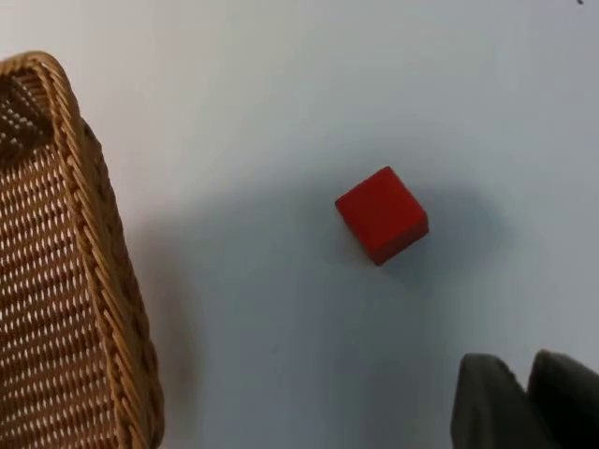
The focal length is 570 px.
1. Camera-to-pixel (489, 238) range? Tell me briefly.
Roughly 44.0 cm from the viewpoint.
2. How far is pixel (34, 112) from me, looking through this camera? Tell me briefly.
43.8 cm or so.
3. Is distance camera to pixel (377, 242) smaller than 20 cm? True or false?
False.
4. Camera-to-pixel (512, 354) range? Tell me briefly.
About 41.2 cm.
